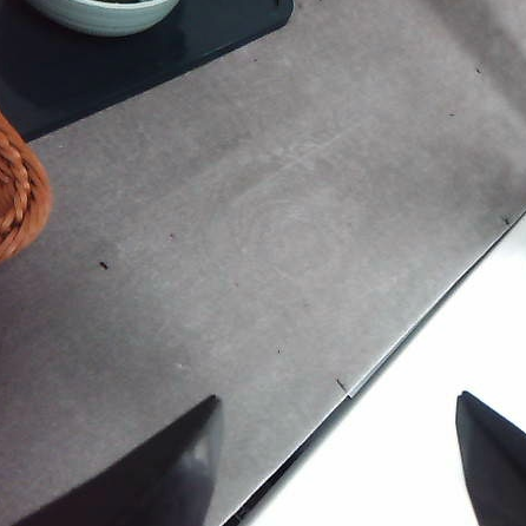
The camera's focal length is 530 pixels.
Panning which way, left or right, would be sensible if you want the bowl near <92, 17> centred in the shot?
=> Left
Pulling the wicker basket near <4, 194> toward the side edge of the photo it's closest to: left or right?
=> Left
